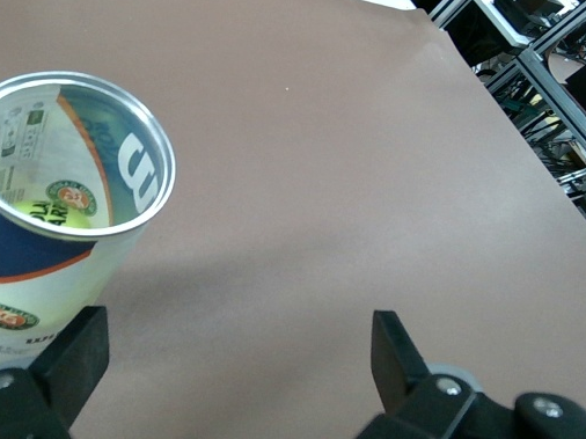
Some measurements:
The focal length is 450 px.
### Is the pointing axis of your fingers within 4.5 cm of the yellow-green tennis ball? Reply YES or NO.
NO

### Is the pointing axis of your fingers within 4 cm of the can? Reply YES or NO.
NO

